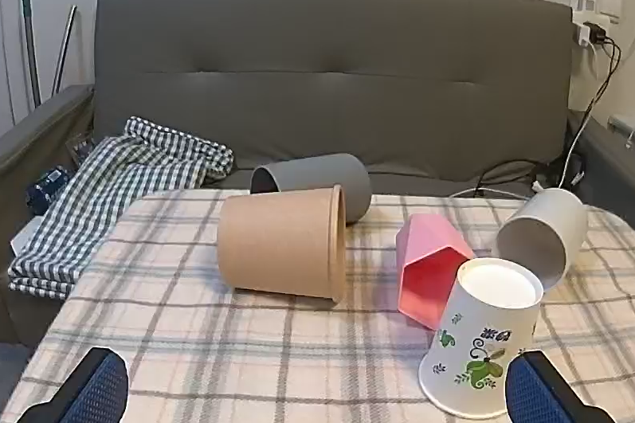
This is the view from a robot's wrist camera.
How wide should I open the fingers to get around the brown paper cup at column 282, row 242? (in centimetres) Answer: approximately 9 cm
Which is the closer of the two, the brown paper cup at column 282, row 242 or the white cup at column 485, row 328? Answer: the white cup
